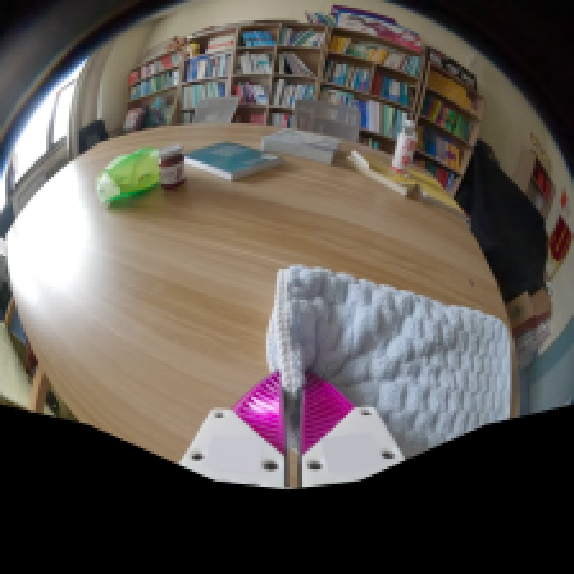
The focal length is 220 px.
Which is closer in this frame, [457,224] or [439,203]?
[457,224]

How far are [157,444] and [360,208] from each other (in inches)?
19.29

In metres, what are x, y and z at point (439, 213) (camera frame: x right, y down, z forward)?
(0.431, -0.205, 0.502)

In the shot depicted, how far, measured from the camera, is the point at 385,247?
34.6cm

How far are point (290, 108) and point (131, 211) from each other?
6.061 ft

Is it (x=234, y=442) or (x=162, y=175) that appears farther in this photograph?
(x=162, y=175)

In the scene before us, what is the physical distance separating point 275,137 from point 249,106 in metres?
1.58

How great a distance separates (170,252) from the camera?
0.28 metres

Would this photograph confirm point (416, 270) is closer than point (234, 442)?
No

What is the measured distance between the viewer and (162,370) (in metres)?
0.18

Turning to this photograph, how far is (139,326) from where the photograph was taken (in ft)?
0.68

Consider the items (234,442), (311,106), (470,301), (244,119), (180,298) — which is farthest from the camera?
(244,119)

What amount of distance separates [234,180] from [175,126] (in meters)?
1.08

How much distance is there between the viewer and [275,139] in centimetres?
56.5

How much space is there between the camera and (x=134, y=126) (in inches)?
60.99

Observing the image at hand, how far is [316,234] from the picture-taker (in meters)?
0.34

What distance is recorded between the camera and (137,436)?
0.430 ft

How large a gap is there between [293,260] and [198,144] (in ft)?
2.18

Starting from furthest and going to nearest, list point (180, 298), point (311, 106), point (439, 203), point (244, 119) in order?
1. point (244, 119)
2. point (311, 106)
3. point (439, 203)
4. point (180, 298)

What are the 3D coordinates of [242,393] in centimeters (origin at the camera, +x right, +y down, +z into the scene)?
(-4.0, 9.5, 18.2)

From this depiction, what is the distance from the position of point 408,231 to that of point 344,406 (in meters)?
0.40

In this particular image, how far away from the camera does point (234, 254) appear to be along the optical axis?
291 millimetres

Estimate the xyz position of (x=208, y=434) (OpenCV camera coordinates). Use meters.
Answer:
(-0.034, 0.065, 0.077)
